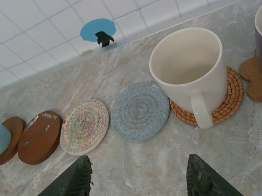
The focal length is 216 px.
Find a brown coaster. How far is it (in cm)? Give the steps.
Pixel: (40, 136)
Edge pixels: (23, 162), (57, 114)
Apparent size = sqrt((57 - 23)**2 + (162 - 114)**2) = 59 px
Real size ~ 10.9 cm
Depth = focal length * real size / apparent size = 216 * 10.9 / 59 = 39.9 cm
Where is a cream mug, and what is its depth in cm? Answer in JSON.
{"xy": [192, 73], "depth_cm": 30.5}
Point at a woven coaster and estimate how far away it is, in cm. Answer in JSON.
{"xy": [232, 96], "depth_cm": 29.5}
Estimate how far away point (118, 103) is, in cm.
38.2
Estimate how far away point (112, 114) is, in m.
0.375
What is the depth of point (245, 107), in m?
0.284
